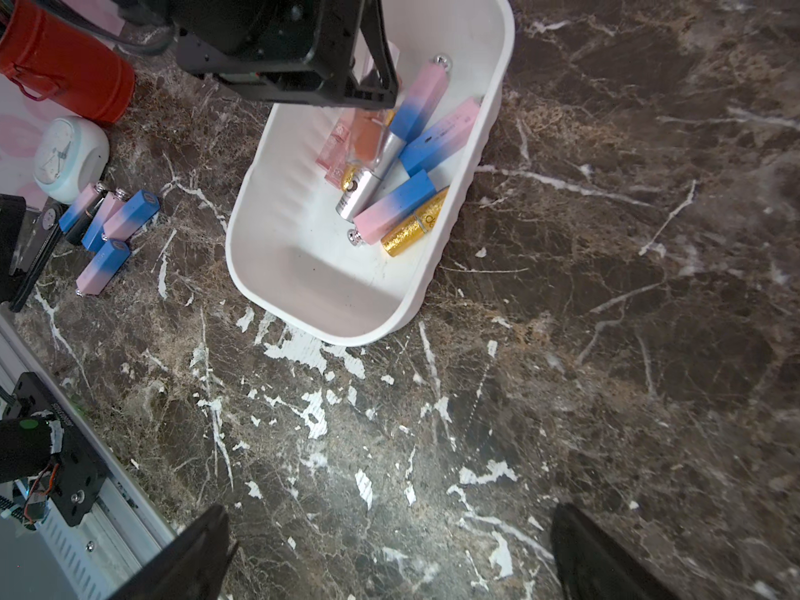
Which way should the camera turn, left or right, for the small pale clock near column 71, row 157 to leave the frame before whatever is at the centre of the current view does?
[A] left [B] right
[B]

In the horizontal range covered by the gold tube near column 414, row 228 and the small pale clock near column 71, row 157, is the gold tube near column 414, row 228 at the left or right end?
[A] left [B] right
[B]

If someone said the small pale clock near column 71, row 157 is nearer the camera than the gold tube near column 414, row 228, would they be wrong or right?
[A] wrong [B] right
[A]

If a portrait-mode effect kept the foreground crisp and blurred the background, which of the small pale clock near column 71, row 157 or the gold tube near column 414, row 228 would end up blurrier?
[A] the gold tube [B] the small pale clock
[B]

